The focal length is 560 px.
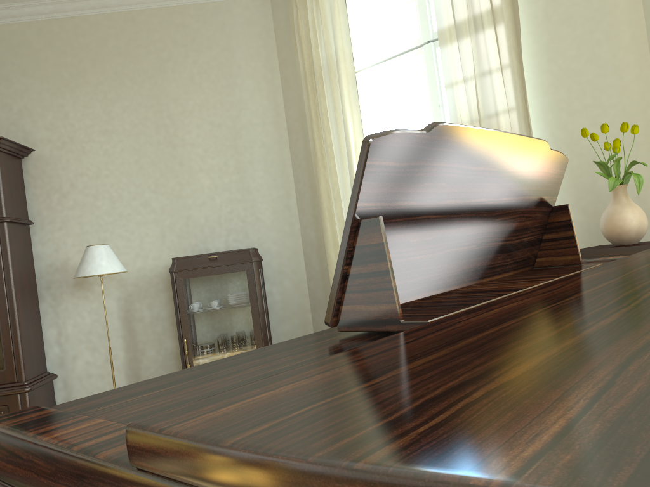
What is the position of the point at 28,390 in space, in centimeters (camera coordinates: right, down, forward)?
(-212, 106, 403)

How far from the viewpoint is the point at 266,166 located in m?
4.72

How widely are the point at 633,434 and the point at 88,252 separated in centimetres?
430

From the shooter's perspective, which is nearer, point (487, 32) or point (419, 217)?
point (419, 217)

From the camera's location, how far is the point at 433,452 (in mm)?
223

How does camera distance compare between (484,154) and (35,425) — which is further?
(484,154)

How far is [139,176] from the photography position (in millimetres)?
4666

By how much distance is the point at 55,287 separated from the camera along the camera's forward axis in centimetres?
461

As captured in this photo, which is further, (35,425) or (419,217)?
(419,217)

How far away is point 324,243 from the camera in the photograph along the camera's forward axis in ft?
14.9

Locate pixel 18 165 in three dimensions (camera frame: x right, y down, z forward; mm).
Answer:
(-2409, -610, 4419)

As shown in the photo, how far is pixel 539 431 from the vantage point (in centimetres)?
23

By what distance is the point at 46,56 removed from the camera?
465cm

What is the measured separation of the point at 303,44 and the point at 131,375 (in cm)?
298

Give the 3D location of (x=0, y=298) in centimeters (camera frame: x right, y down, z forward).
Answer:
(-237, 41, 411)

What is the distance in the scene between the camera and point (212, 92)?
4.71 m

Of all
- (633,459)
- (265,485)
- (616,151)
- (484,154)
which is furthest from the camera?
(616,151)

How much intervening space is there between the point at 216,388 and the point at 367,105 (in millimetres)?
4222

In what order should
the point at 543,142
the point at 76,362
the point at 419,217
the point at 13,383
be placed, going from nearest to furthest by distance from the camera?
the point at 419,217 → the point at 543,142 → the point at 13,383 → the point at 76,362

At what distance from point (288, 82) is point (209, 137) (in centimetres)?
80

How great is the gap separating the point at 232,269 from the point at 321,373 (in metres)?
3.80

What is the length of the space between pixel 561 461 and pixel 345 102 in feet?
12.9

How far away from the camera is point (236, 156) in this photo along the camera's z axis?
4.71m
